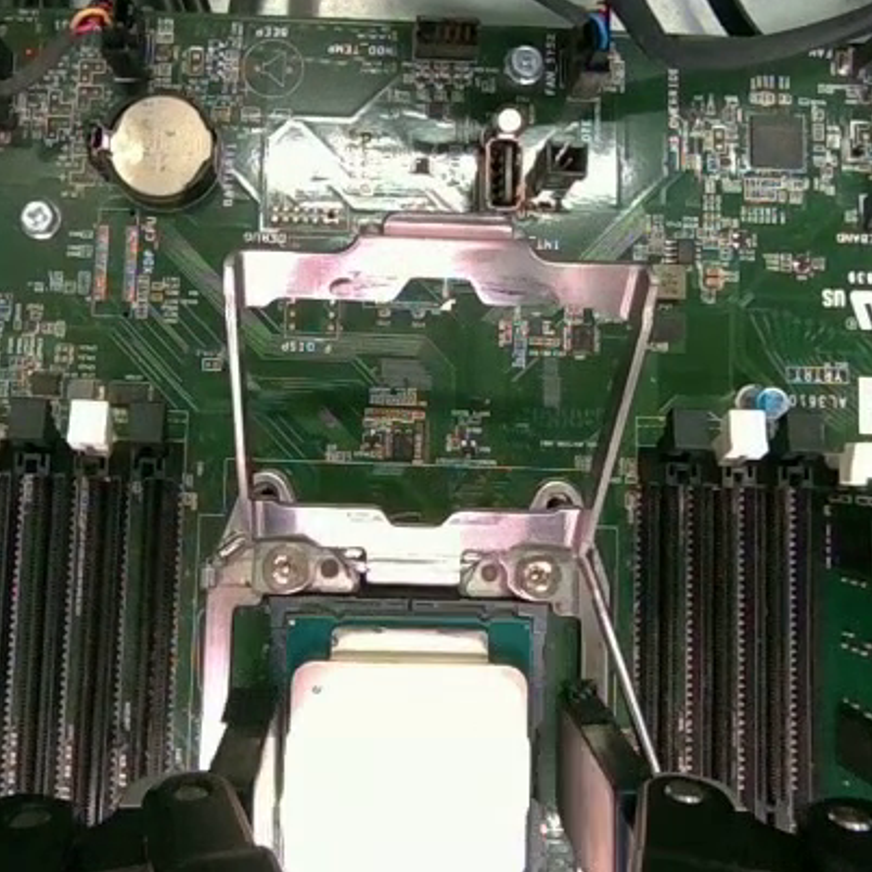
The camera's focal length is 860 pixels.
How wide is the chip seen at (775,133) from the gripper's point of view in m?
0.011 meters
